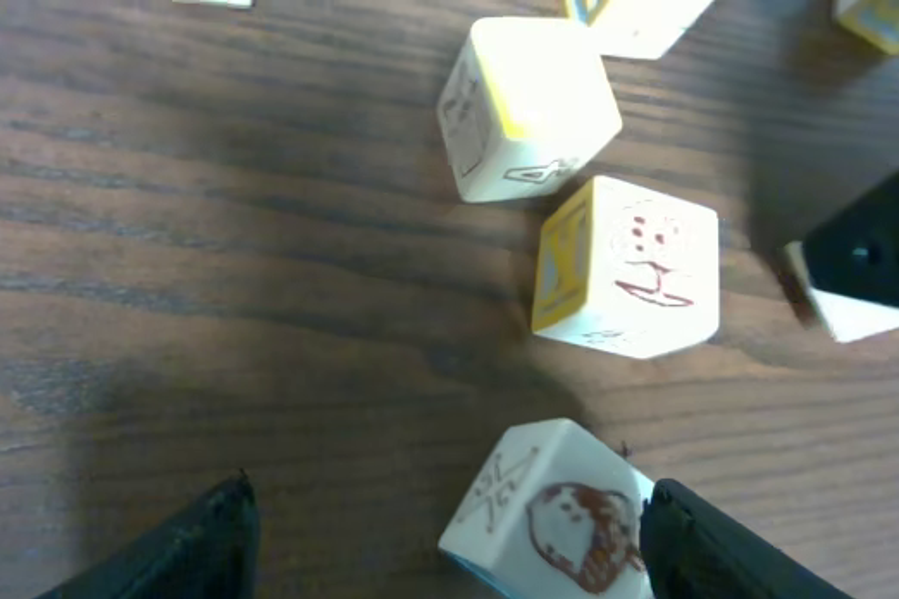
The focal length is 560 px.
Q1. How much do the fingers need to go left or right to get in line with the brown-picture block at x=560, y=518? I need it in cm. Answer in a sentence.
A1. Seen from the wrist camera, the brown-picture block at x=560, y=518 is offset from the fingertips by 2.0 cm right.

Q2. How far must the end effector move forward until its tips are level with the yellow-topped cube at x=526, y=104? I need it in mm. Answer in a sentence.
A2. Along the gripper's pointing direction, the yellow-topped cube at x=526, y=104 lies ahead of the fingertips by 59 mm.

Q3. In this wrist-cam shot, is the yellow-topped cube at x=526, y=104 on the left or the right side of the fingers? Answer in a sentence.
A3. In this image, the yellow-topped cube at x=526, y=104 sits on the gripper's right.

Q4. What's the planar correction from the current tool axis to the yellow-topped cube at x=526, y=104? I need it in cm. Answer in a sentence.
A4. The sideways and vertical offset from the gripper's axis to the yellow-topped cube at x=526, y=104 is 1.7 cm right and 5.9 cm up.

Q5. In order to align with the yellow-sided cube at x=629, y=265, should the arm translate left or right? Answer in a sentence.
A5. For alignment with the yellow-sided cube at x=629, y=265, the direction of travel is right.

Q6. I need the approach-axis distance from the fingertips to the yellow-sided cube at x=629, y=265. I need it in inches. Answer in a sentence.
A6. Looking down the gripper's axis, the fingertips are behind the yellow-sided cube at x=629, y=265 by 1.6 in.

